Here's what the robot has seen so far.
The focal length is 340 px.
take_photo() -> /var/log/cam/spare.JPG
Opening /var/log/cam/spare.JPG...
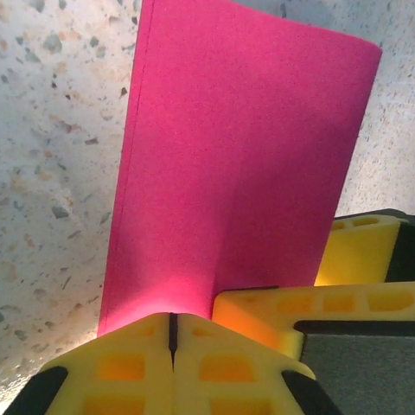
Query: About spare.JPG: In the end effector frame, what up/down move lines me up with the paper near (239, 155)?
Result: up 4.0 cm
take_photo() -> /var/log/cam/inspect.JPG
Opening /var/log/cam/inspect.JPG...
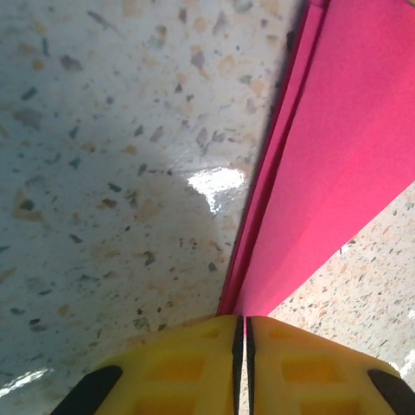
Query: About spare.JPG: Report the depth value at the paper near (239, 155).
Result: 10.3 cm
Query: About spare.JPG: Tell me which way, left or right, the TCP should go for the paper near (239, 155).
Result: right
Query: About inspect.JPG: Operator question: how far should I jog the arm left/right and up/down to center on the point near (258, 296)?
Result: right 0.4 cm, then up 0.7 cm
